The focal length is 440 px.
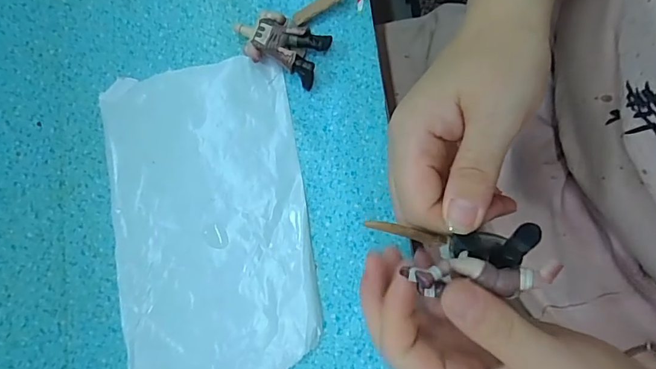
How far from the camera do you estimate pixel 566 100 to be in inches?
11.44

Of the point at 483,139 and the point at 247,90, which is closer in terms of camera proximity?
the point at 483,139

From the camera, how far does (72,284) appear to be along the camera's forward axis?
271 mm

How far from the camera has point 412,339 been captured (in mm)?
206

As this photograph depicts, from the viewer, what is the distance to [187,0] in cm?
29.1

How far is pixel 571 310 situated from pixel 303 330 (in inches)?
8.33

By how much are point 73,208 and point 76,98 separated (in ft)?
0.24

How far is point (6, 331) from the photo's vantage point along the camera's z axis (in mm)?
268

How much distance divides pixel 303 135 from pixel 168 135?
86 mm

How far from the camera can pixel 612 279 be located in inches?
12.34

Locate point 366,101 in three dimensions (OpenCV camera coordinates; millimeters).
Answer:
(25, -54, 286)

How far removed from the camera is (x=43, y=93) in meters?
0.28

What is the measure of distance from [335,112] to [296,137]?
1.19 inches

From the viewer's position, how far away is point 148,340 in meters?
0.27

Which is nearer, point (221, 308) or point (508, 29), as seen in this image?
point (508, 29)

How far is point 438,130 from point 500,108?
28 mm

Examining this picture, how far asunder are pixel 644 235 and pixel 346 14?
0.23m

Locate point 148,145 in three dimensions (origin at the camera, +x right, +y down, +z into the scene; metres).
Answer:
(-0.114, -0.025, 0.277)

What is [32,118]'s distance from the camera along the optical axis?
11.08 inches

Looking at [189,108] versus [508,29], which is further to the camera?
[189,108]

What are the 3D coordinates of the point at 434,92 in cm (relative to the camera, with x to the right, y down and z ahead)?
(4.8, -4.2, 19.7)
